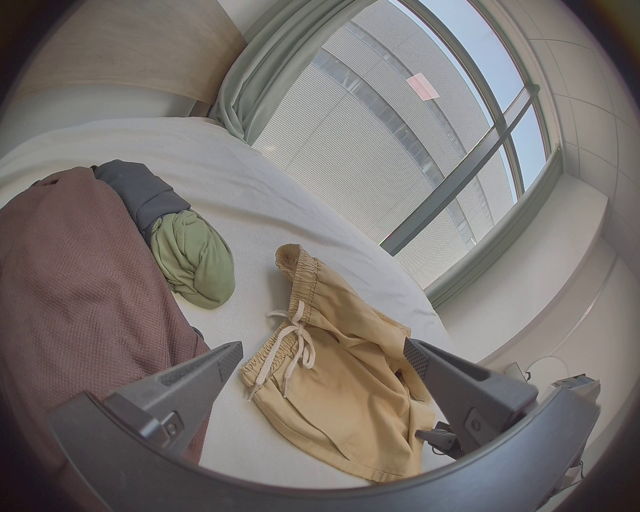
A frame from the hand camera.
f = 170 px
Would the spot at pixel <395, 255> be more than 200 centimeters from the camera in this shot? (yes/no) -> no
